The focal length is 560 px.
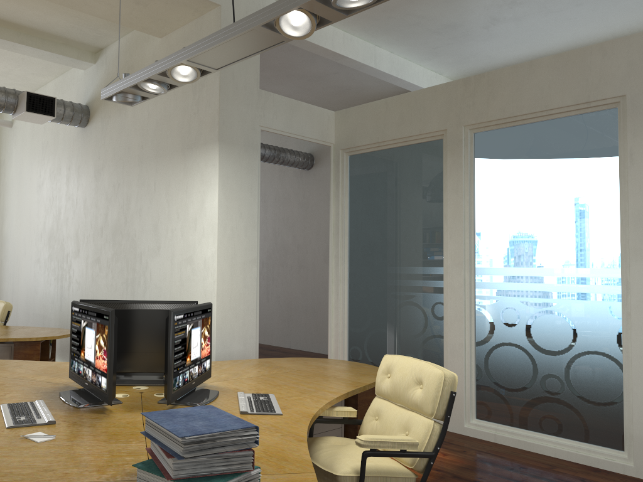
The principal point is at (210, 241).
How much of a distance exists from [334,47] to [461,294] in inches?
128

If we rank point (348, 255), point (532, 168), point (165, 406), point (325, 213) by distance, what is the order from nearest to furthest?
point (165, 406), point (532, 168), point (348, 255), point (325, 213)

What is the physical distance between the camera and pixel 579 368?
4597mm

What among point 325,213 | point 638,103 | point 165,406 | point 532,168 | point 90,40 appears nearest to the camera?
point 165,406

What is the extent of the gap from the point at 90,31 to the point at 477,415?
6061 mm

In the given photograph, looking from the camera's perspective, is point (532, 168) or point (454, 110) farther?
point (454, 110)

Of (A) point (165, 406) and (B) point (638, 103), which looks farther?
(B) point (638, 103)

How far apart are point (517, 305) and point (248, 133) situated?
2.99 m

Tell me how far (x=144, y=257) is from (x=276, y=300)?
17.5 ft

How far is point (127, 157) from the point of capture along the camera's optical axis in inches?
269

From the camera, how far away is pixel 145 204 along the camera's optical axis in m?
6.46

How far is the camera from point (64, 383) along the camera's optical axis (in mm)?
3705

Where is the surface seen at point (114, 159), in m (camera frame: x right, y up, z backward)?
(-1.22, 1.04, -7.08)

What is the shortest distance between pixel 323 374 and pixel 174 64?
2.48 meters

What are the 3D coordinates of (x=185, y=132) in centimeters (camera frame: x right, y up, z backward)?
(-26, 115, -590)

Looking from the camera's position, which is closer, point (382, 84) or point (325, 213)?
point (382, 84)

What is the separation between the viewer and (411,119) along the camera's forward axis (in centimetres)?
582

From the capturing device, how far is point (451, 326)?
539 cm

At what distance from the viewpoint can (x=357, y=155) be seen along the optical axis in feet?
21.1

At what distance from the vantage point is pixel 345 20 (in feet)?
21.3

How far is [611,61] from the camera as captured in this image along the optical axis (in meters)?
4.46

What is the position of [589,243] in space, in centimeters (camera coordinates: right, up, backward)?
(312, -2, -459)

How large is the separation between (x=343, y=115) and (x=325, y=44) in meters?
0.86
